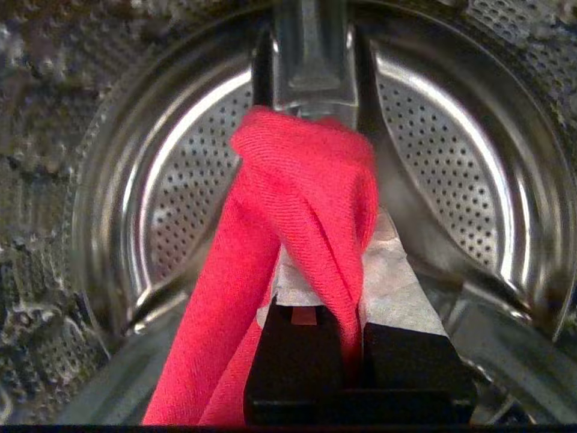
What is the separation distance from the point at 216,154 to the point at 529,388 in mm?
416

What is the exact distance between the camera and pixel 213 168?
48.2cm

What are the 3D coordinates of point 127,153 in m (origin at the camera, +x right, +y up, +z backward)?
(-0.185, 0.072, -0.454)

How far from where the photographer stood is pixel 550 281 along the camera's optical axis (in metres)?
0.408

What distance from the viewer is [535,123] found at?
383 mm

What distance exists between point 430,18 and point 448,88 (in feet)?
0.257

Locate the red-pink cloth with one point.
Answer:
[302, 181]

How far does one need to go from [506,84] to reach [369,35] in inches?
6.01

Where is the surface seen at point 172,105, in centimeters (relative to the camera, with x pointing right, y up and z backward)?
(-13.2, 12.6, -44.9)

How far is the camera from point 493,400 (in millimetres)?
403

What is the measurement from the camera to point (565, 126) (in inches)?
14.19

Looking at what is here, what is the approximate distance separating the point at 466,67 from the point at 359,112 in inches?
4.73

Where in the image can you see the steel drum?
(458,150)

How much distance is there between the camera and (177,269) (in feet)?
1.656

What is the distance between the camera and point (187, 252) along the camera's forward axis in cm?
50.4

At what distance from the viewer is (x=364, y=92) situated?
0.452 m
